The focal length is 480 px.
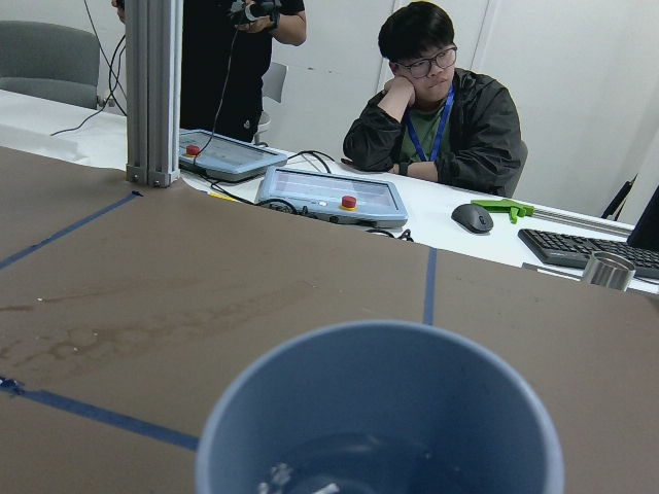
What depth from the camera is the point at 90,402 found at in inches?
12.46

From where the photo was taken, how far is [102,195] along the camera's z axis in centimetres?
62.0

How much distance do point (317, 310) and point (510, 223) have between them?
2.507ft

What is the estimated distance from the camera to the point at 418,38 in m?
1.22

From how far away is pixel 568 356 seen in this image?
18.15 inches

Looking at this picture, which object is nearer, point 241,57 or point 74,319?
point 74,319

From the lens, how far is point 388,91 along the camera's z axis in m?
1.35

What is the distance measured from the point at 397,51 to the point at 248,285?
0.98 m

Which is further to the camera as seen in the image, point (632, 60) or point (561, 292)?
point (632, 60)

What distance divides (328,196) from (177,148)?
14.90 inches

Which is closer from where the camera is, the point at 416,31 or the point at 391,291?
the point at 391,291

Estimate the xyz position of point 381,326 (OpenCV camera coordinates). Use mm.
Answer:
(25, 40, 233)

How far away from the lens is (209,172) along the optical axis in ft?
3.36

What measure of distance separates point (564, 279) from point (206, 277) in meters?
0.45

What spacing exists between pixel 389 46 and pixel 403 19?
2.90 inches

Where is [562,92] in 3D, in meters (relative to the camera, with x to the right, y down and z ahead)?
(1.091, -0.722, 2.238)

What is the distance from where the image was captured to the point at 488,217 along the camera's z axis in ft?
3.35

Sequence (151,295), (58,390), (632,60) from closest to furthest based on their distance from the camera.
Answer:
1. (58,390)
2. (151,295)
3. (632,60)

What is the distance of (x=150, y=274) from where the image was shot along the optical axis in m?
0.47

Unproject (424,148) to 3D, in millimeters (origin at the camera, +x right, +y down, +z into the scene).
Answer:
(273, -281, 1382)

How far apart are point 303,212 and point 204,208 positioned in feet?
0.92

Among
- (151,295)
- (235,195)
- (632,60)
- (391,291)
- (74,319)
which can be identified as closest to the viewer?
(74,319)

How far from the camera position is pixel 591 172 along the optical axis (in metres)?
2.34
